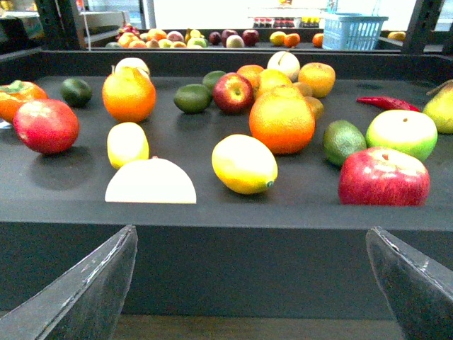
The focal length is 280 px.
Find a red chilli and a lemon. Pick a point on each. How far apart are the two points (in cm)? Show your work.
Red chilli: pixel (386, 104), depth ≈ 59.6 cm
Lemon: pixel (244, 163), depth ≈ 30.8 cm
Gap in the image plane ≈ 34.8 cm
Depth gap = 59.6 − 30.8 = 28.8 cm
Distance = √(gap in the image plane² + depth gap²) = √(34.8² + 28.8²) = 45.2 cm
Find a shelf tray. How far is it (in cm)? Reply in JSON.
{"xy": [212, 114], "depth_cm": 58.2}
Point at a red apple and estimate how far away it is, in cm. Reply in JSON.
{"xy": [383, 178], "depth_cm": 25.3}
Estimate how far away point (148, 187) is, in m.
0.258
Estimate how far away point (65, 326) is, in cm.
6.3
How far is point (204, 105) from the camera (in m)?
0.579
